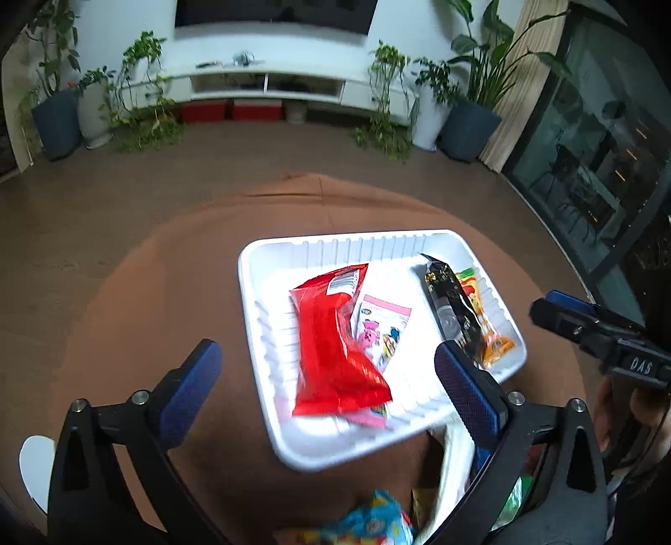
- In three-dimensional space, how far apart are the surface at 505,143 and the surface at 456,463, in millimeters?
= 3097
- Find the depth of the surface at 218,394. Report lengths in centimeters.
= 20
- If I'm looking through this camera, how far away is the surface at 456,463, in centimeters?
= 17
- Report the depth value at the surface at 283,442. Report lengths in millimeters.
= 155
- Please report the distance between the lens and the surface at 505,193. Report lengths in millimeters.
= 2049
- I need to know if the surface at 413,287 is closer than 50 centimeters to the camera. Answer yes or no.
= yes
